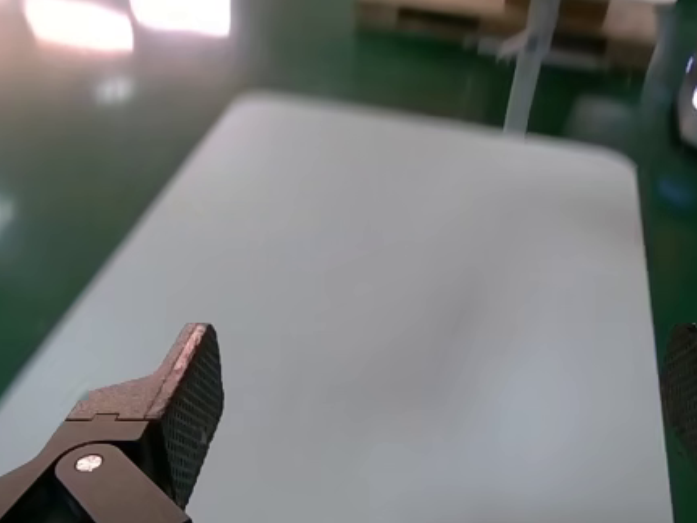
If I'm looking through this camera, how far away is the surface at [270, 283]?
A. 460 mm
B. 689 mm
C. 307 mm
B.
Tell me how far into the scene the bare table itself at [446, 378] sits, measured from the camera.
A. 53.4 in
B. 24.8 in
B.
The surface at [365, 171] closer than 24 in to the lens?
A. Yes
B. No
B.
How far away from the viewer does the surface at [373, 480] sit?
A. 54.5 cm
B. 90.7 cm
A.
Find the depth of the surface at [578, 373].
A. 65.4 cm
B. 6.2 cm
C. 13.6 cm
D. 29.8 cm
A.
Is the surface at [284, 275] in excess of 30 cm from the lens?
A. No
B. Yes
B.
